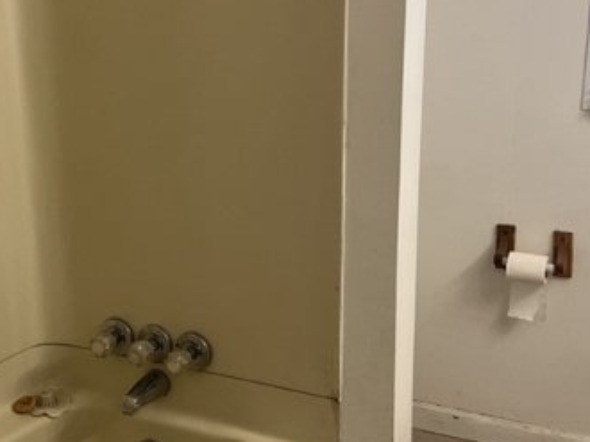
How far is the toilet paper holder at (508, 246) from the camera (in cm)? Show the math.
Edge pixels: (492, 247), (573, 256)
Actual size ≈ 20.4 cm
Size in the image = √((573 - 492)² + (256 - 247)²) = 81 px
Focal length ≈ 920 px
Depth = focal length · actual size / size in the image = 920 · 20.4 / 81 = 231.7 cm
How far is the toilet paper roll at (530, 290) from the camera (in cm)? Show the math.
Edge pixels: (531, 252), (518, 321)
Actual size ≈ 17.6 cm
Size in the image = √((531 - 518)² + (321 - 252)²) = 70 px
Depth = focal length · actual size / size in the image = 920 · 17.6 / 70 = 231.3 cm
